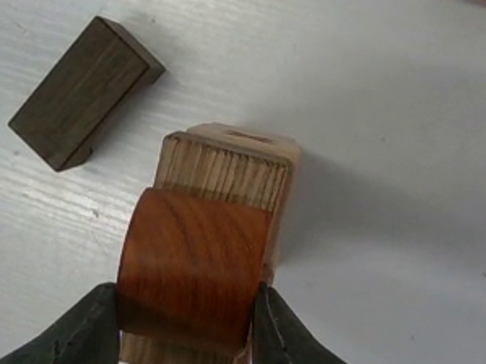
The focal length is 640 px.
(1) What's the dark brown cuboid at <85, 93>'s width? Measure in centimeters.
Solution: about 3.0 cm
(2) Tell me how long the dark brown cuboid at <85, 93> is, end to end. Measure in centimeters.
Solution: about 6.2 cm
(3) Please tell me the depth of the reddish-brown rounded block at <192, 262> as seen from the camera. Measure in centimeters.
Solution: about 14.3 cm
